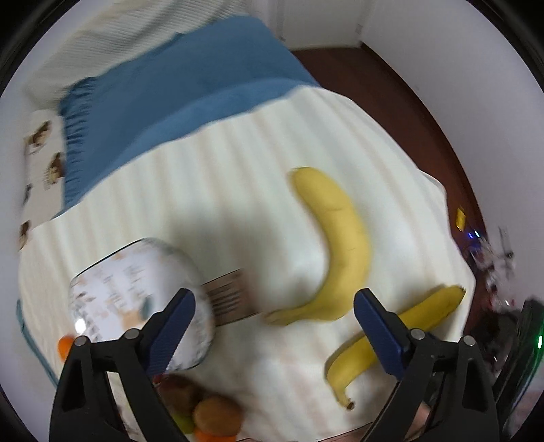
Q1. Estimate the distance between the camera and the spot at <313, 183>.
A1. Close to 19.6 cm.

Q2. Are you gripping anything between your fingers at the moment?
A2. No, nothing appears to be held between the gripper's fingers.

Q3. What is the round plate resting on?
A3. The round plate is resting on the white cloth.

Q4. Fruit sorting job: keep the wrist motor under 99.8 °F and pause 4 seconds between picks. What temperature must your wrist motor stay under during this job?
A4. The wrist motor must stay under 99.8 °F.

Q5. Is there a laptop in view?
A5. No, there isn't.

